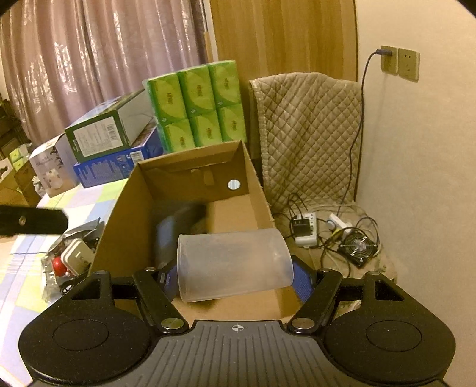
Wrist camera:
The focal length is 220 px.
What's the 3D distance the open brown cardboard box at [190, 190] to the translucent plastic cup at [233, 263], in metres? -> Best guess: 0.356 m.
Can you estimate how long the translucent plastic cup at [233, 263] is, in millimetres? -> Somewhere around 64 mm.
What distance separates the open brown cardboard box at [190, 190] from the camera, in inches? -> Roughly 18.0 in.
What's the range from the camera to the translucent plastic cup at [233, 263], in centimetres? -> It's about 12.0 cm away.
